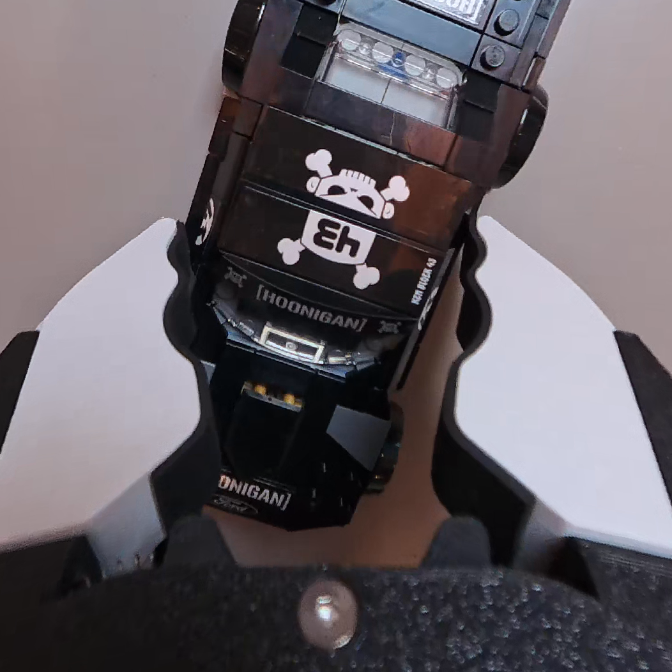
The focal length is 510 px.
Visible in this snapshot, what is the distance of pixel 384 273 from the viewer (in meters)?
0.12

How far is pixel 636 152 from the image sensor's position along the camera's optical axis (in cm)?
14.5

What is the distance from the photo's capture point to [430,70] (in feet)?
0.34

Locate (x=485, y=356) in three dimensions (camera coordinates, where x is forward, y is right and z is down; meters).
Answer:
(0.086, 0.024, 0.002)

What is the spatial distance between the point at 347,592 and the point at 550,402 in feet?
0.14

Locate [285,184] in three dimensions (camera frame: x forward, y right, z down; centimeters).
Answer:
(10.9, -1.1, -3.5)

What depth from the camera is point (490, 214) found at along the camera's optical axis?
151 millimetres

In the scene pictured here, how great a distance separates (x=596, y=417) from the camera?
0.08 m

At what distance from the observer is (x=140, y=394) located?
8.0cm

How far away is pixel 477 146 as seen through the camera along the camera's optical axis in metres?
0.11

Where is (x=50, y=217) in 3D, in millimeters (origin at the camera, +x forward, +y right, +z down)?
(146, -84, -37)

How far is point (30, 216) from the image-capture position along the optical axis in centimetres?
14.6

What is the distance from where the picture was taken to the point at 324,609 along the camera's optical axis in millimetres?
57
